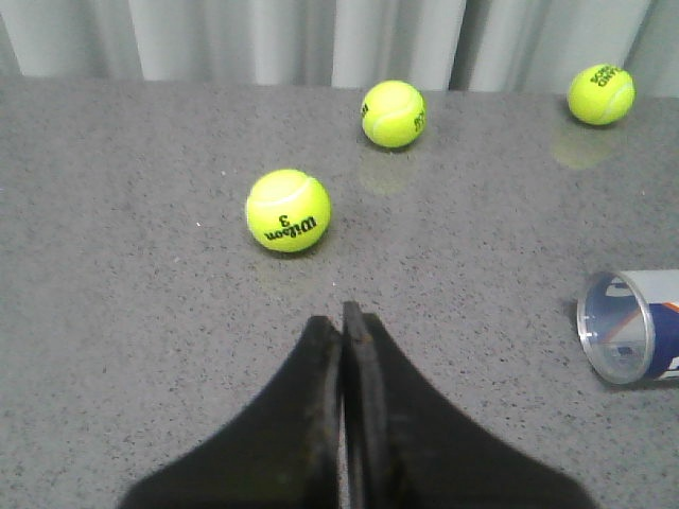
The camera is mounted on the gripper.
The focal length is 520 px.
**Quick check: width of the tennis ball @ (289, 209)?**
3 inches

